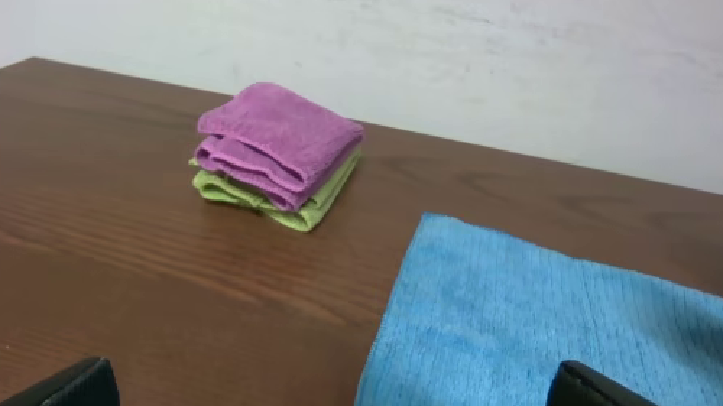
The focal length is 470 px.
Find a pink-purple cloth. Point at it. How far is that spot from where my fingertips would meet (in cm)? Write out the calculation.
Where the fingertips would meet: pixel (324, 383), depth ≈ 9.5 cm
Pink-purple cloth: pixel (278, 143), depth ≈ 38.2 cm
Forward = object depth − fingertip depth = 38.2 − 9.5 = 28.7 cm
Right of the fingertips ≈ -4.1 cm
Down from the fingertips ≈ -9.4 cm
Distance = √(forward² + right² + down²) = √(28.7² + (-4.1)² + (-9.4)²) = 30.5 cm
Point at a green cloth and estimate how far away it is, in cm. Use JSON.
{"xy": [220, 189], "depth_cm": 41.5}
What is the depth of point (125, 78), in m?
0.644
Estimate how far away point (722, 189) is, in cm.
58.7
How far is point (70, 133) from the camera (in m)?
0.498
